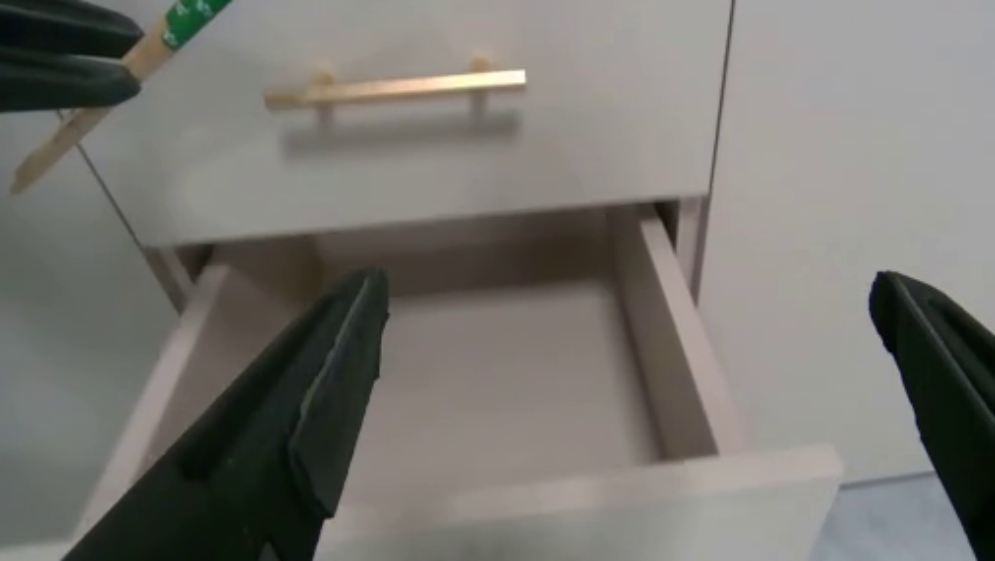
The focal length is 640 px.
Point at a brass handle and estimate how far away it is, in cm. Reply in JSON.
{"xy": [325, 95], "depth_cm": 34.6}
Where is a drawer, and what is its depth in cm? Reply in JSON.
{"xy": [221, 170], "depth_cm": 38.9}
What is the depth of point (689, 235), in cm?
47.6
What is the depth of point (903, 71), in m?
0.404
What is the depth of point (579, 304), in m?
0.588
